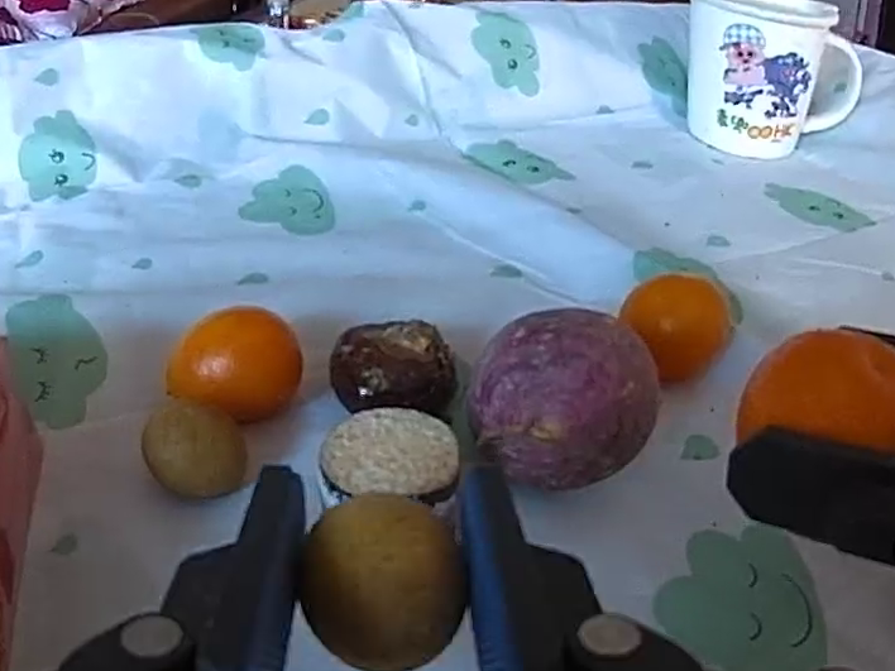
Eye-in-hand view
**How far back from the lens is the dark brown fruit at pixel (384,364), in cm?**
Roughly 22.1 cm.

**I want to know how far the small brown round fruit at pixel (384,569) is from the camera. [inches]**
Roughly 3.9 in.

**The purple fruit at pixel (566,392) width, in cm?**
Roughly 4.8 cm.

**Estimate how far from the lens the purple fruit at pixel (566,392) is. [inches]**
Roughly 7.0 in.

